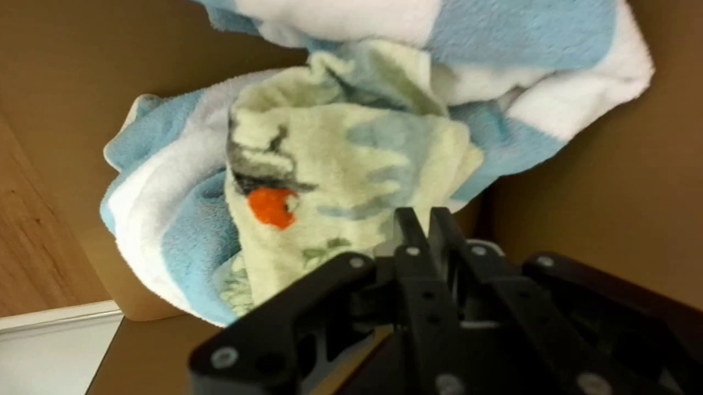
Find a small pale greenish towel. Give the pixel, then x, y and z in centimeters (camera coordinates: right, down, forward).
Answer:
(340,159), at (-0.6, -1.8, 18.4)

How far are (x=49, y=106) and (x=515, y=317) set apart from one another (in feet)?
1.389

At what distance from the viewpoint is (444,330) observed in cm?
8.5

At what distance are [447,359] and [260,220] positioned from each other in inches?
5.22

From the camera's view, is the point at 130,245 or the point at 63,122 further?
the point at 63,122

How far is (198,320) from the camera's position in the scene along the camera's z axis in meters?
0.520

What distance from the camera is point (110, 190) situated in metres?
0.334

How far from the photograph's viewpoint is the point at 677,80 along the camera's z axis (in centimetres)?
23.6

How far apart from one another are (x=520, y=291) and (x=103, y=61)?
376 millimetres

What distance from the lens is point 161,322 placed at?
1.727 ft

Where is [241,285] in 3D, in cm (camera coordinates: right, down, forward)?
(-7.2, 5.5, 25.6)

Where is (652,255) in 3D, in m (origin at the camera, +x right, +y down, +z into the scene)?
(0.212, 0.041, 0.286)

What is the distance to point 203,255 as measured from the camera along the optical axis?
265 millimetres

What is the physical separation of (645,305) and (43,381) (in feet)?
4.160

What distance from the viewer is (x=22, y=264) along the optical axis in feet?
3.335

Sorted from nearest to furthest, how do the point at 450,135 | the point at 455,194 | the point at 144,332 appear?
the point at 450,135 < the point at 455,194 < the point at 144,332

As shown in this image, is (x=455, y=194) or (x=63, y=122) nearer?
(x=455, y=194)

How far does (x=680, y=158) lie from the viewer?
0.249m
